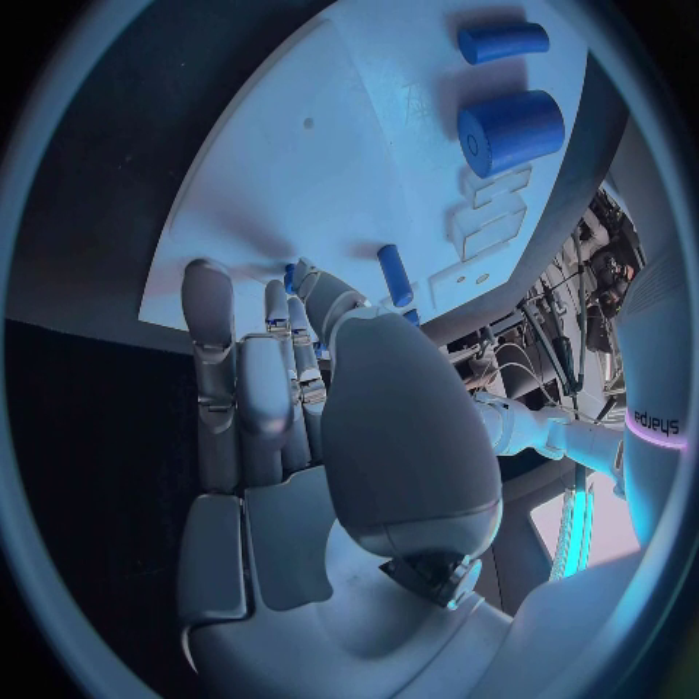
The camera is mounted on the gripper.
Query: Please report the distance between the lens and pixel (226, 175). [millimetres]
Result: It's 74 millimetres away.
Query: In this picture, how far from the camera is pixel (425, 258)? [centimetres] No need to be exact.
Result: Approximately 18 centimetres.
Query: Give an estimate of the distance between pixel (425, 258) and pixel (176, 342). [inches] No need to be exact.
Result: Roughly 12 inches.
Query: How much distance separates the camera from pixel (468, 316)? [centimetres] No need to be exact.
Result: It's about 43 centimetres away.
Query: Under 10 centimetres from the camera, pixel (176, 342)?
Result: No
